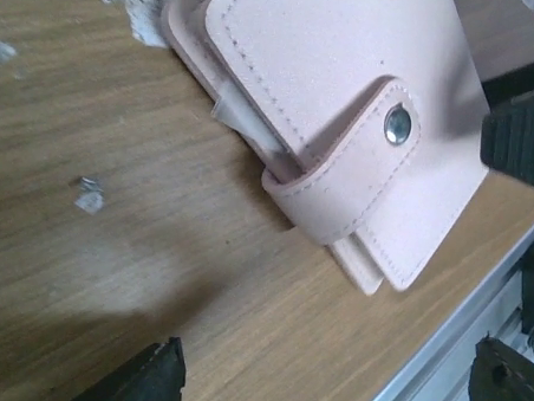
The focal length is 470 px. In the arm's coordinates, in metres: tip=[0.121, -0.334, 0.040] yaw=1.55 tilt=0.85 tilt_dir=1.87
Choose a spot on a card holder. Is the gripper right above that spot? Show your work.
Card holder: at (319, 28)
Where the gripper would land: (235, 326)
Offset right in the picture ≈ 0.016 m
Offset up in the picture ≈ 0.069 m
Picture right, in the arm's axes = (cos(yaw), sin(yaw)) = (cos(1.55), sin(1.55)) = (0.021, 1.000)
Picture up, in the arm's axes = (-sin(yaw), cos(yaw)) = (-1.000, 0.021)
Move = offset right × picture right + offset up × picture up = 0.016 × (0.021, 1.000) + 0.069 × (-1.000, 0.021) = (-0.069, 0.017) m
Goal = tip + move = (0.121, -0.334) + (-0.069, 0.017) = (0.052, -0.317) m
Distance to move = √((-0.069)² + 0.017²) = 0.071 m
Lined up (within 0.02 m)? 0.071 ≥ 0.02, so no
